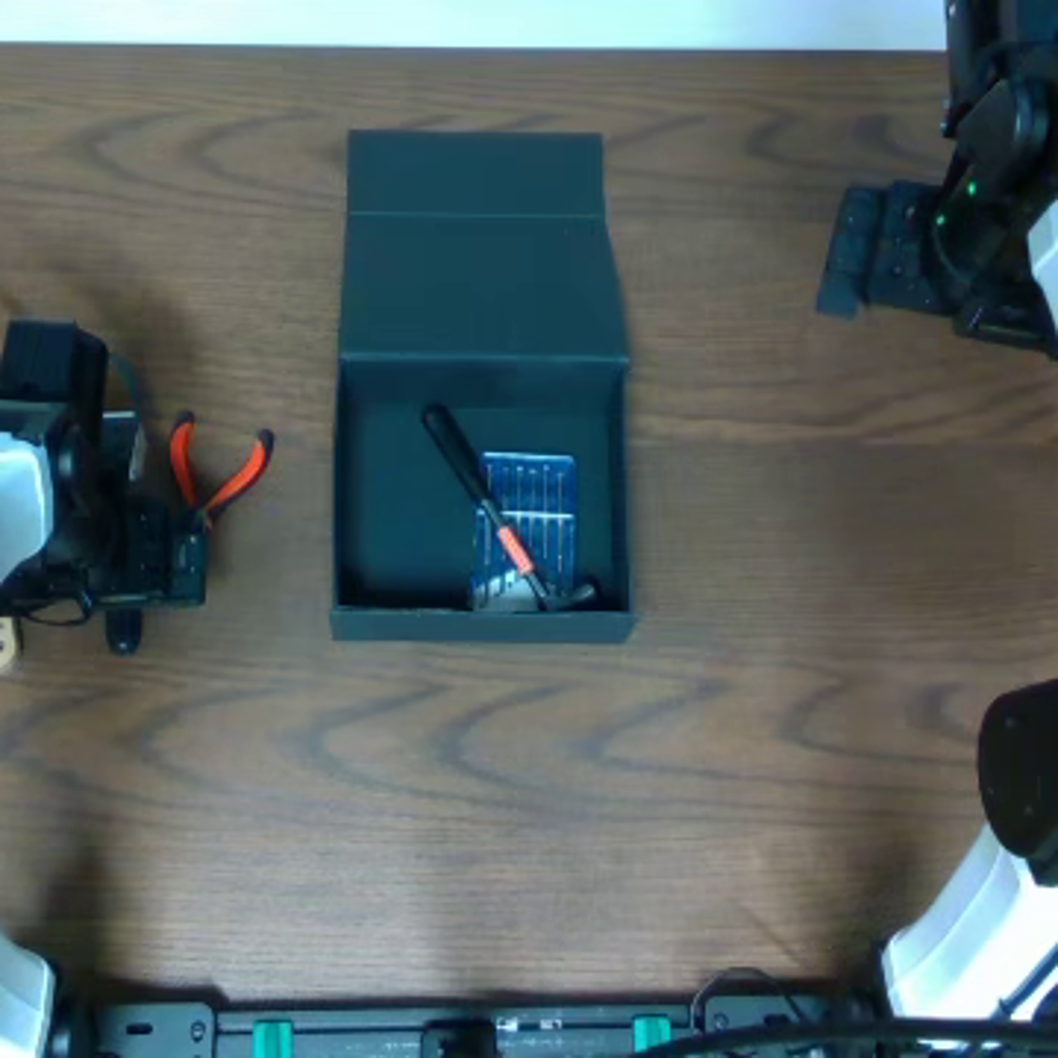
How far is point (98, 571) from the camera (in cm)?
79.7
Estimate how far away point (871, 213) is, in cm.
70.7
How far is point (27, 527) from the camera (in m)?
0.628
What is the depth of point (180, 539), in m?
0.848
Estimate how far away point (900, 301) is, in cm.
67.8
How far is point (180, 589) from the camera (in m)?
0.838
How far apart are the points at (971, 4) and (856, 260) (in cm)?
14.5
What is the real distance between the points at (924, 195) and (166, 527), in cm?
47.0
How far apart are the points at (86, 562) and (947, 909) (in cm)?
49.2
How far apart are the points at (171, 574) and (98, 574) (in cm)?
5.5
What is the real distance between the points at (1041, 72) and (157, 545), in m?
0.541
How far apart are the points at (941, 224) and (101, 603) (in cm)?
51.9
